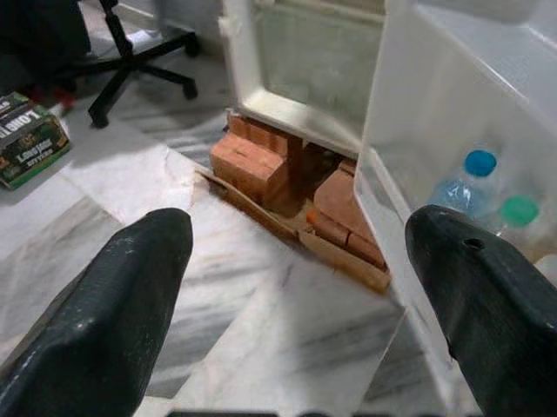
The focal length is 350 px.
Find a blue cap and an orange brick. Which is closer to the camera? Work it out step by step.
Blue cap: at (480, 162), depth ≈ 38.2 cm
Orange brick: at (242, 162), depth ≈ 92.8 cm
Depths: 38.2 < 92.8
Closer: blue cap
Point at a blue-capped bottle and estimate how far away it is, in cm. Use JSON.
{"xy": [466, 193], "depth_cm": 40.8}
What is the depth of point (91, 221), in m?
1.00
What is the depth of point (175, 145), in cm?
116.9
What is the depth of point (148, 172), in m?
1.10
